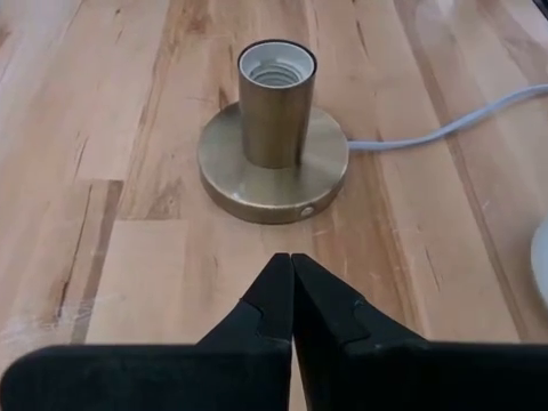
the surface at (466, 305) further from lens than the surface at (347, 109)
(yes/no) no
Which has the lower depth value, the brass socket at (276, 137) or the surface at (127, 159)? brass socket at (276, 137)
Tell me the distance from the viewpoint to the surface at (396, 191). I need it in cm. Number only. 24.1
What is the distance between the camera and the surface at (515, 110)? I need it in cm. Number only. 28.7
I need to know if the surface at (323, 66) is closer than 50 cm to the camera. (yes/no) yes
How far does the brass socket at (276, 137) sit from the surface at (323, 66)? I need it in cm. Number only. 14.0
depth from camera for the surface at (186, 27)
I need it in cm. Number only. 34.0
